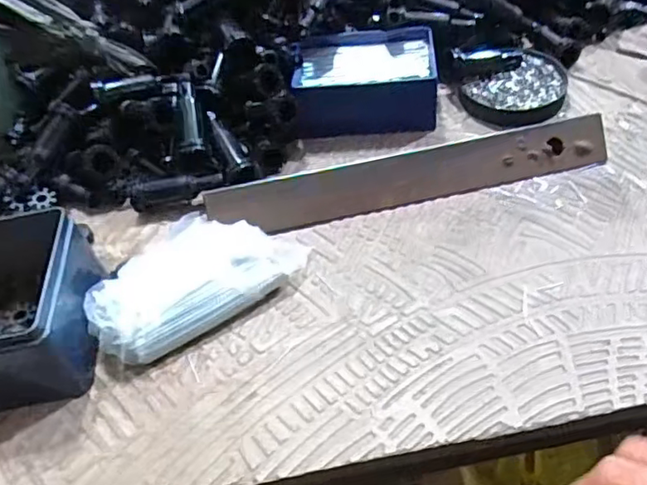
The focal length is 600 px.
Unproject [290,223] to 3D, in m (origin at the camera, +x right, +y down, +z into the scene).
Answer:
(-0.022, -0.013, 0.418)

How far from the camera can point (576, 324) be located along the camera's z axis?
0.34m

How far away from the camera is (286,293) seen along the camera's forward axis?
1.267ft

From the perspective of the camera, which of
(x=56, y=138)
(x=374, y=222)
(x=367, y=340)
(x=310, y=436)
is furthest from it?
(x=56, y=138)

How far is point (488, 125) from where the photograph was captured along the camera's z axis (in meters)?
0.47

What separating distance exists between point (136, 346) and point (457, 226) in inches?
8.43

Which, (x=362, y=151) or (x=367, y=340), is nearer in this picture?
(x=367, y=340)

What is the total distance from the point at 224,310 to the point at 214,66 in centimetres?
20.9

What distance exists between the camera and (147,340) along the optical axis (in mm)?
355

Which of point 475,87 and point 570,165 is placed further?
point 475,87

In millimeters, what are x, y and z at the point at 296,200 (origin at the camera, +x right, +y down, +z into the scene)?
(-19, -30, 424)

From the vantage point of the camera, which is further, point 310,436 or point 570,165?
point 570,165

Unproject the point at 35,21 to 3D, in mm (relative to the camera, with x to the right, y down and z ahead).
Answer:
(-215, -165, 470)

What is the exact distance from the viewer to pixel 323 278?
38.6cm

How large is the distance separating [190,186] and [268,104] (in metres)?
0.09

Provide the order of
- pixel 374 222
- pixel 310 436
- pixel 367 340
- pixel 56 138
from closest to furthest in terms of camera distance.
pixel 310 436 → pixel 367 340 → pixel 374 222 → pixel 56 138

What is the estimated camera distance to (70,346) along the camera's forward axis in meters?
0.35

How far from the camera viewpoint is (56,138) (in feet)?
1.51

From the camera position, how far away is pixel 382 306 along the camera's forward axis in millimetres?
367

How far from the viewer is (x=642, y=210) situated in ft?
1.28

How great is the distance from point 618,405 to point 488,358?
0.231 ft

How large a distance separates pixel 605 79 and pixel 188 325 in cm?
38.3

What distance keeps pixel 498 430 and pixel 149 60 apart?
1.225 ft
